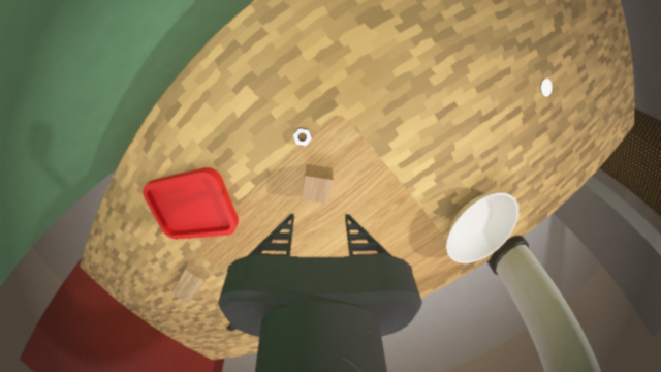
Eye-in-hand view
Could you tell me how far to the left or right the tray at 191,205 is from the fingers? Roughly is fine. Left by 7 in
Could you estimate how far the block at 189,282 is from the fingertips of the gripper? Roughly is fine. 12 in
Fingertips to the nut at 302,141, what's the distance? Roughly is fine. 4 in
How far forward is the tray at 191,205, measured from the fingertips along where the gripper points? Roughly is fine. 3 in
Please estimate the fingertips' distance from the bowl at 481,226. Roughly is fine. 11 in
Along the gripper's pointing direction, would the coin at 545,87 lie beyond a 9 in advance? Nope
How much more must the gripper move forward for its fingers to be level with the surface at 294,121? Roughly is fine. 4 in
Which of the surface at 373,113 and the block at 317,184 is closer to the fingertips of the robot arm? The block at 317,184
